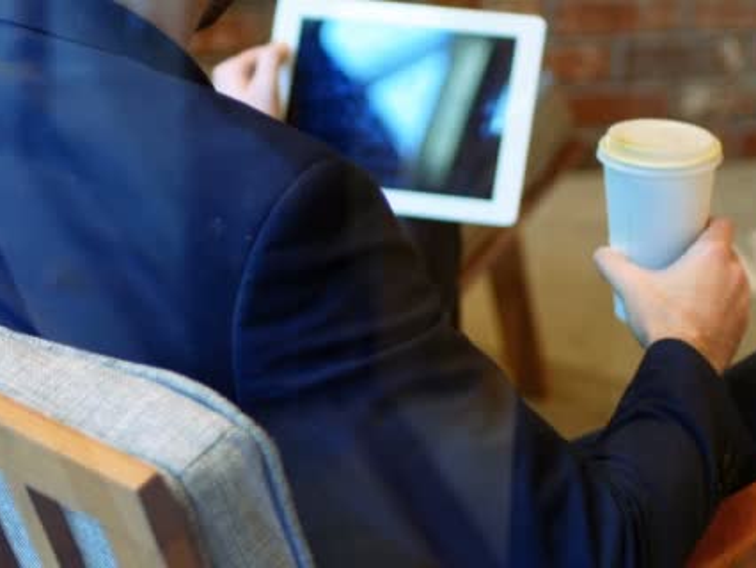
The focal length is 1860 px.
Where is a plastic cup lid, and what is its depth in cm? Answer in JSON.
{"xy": [661, 144], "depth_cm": 136.7}
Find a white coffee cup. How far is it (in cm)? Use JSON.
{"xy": [657, 189], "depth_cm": 136.1}
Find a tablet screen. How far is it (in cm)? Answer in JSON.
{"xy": [405, 102], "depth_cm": 153.5}
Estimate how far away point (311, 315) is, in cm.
119.1
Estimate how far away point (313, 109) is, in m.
1.543
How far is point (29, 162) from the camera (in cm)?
124.6
